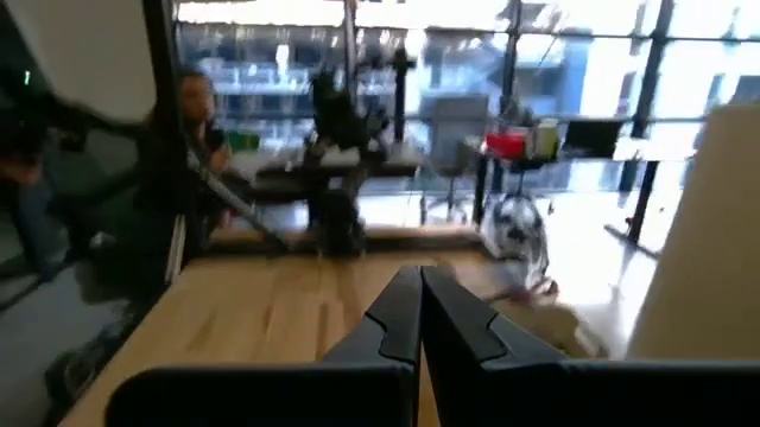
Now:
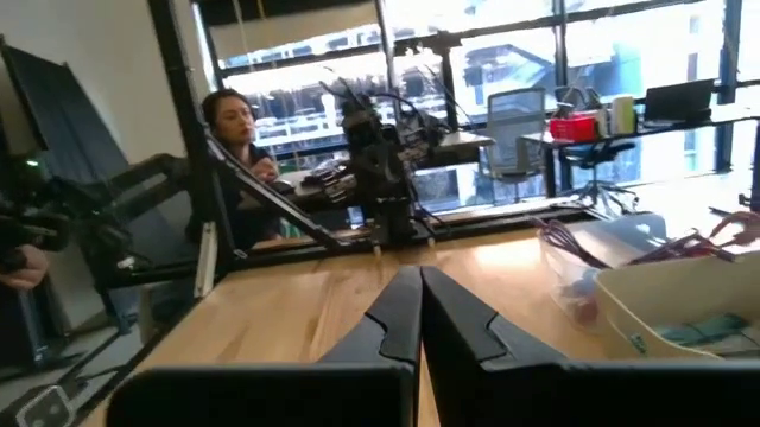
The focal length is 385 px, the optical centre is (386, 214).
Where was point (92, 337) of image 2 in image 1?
[9, 283]
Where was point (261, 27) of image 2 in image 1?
out of view
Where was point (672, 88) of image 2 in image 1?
[592, 119]
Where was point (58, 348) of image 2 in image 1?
out of view
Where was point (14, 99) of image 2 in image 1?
out of view
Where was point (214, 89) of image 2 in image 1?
hidden
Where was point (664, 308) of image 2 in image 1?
hidden
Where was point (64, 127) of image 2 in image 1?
out of view
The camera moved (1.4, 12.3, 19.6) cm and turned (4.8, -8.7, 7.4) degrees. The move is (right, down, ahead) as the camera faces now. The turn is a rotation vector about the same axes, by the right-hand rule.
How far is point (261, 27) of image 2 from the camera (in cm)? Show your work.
In image 1: out of view, so can't triangulate
Estimated depth ≈ 343.1 cm
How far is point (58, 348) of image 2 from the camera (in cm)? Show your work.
In image 1: out of view, so can't triangulate
Estimated depth ≈ 251.9 cm
